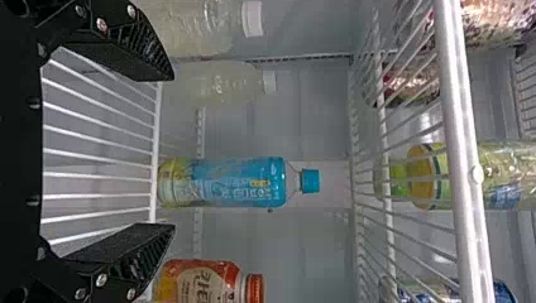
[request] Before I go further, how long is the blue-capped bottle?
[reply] That's around 0.199 m.
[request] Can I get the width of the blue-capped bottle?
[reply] Just about 0.058 m.
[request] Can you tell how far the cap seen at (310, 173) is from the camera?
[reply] Roughly 0.343 m from the viewpoint.
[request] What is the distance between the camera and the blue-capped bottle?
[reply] Close to 0.325 m.
